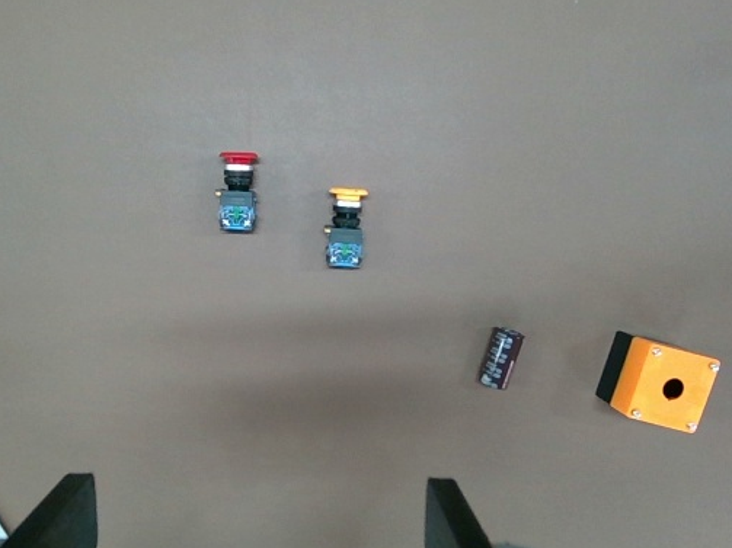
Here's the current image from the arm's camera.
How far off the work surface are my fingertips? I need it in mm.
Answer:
441 mm.
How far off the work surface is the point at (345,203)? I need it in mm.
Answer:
27 mm.
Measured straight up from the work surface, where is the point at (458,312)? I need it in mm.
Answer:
0 mm.
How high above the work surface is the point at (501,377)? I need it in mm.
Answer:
30 mm.
